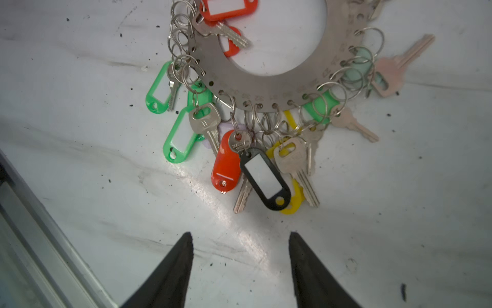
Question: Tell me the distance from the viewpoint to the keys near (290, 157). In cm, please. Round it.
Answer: About 13 cm.

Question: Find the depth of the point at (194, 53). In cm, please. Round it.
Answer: About 15 cm.

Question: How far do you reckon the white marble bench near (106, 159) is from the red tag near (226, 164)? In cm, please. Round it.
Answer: About 12 cm.

